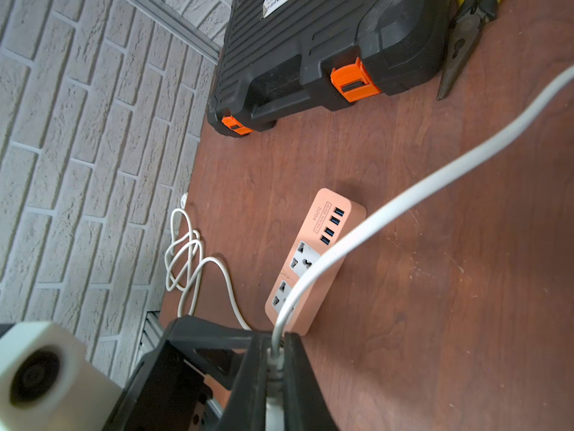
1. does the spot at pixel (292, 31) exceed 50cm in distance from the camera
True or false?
False
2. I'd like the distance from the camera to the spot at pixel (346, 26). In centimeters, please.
Somewhere near 23.5cm.
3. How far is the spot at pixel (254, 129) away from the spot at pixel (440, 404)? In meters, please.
I get 0.397m.
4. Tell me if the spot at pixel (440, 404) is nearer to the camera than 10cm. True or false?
False
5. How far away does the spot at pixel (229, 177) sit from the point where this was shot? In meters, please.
About 0.496m.
